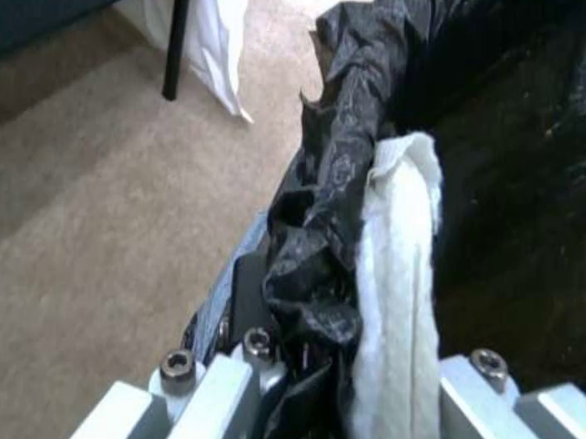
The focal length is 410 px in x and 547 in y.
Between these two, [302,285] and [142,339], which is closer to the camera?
[302,285]

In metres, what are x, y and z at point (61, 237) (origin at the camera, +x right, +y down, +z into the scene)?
(-0.286, 0.017, 0.486)

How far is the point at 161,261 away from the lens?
1.721 feet

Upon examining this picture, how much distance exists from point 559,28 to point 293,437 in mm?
155

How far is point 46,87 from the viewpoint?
61.8 cm

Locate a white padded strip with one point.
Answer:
(399, 308)

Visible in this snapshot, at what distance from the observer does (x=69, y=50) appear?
0.688 meters

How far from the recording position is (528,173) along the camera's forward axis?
0.661ft

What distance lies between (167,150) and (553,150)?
555 millimetres

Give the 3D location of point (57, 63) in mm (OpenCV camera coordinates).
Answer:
(-389, -193, 660)

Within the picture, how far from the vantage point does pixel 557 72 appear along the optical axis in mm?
176

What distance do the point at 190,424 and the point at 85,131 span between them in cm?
61.6

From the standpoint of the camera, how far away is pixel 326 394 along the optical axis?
0.299 feet

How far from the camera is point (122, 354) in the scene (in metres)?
0.437

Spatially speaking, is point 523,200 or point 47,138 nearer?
point 523,200

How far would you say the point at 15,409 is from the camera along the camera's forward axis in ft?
1.200

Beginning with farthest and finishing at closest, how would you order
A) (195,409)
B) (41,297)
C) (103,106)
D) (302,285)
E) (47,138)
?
(103,106)
(47,138)
(41,297)
(302,285)
(195,409)

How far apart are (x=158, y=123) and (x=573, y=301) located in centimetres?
60.6
